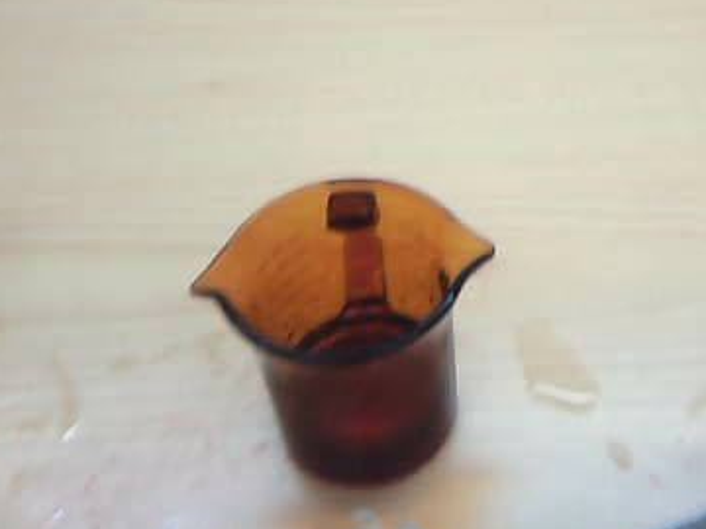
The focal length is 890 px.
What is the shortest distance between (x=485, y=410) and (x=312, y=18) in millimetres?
222

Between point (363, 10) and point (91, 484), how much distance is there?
0.240 m

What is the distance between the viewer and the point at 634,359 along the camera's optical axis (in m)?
0.257

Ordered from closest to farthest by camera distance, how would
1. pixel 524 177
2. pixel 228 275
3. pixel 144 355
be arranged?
1. pixel 228 275
2. pixel 144 355
3. pixel 524 177

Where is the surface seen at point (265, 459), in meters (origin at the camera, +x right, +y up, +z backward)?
(-0.023, -0.053, -0.253)

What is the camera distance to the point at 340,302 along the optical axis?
25.4 cm

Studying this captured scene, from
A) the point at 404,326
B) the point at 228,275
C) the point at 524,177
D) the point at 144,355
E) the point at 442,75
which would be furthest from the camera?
the point at 442,75

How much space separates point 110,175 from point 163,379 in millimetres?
101

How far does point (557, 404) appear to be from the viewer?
251mm

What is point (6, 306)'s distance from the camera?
304mm

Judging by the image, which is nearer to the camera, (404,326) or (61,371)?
(404,326)

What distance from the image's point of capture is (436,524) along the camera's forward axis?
0.232 meters

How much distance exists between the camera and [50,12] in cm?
42.9

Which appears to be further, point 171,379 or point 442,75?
point 442,75

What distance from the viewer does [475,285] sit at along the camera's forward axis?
0.284m

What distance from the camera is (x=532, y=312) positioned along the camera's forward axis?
0.274 meters

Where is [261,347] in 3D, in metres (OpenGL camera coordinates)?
(-0.019, -0.018, -0.200)

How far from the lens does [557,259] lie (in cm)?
28.7

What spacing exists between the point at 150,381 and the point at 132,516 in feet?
0.140

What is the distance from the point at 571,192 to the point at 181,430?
15.0cm

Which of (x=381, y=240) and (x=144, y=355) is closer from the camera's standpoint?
(x=381, y=240)

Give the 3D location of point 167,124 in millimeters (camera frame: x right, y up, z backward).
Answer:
(-72, 55, -361)
